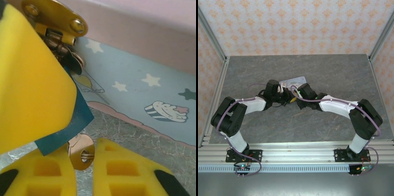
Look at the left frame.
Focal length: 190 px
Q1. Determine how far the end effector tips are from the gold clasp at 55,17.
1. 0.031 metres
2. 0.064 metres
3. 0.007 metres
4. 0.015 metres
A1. 2.

